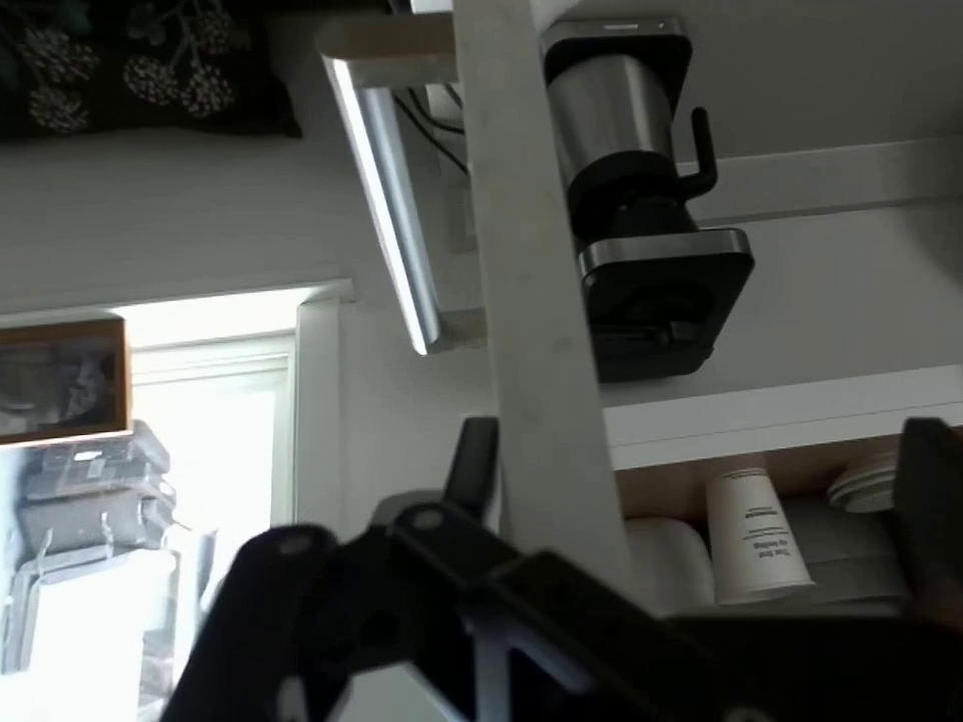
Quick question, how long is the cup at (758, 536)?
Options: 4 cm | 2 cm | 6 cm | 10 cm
10 cm
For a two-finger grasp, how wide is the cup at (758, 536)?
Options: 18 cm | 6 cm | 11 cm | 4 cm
6 cm
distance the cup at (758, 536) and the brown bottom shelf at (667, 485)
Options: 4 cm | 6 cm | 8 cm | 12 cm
8 cm
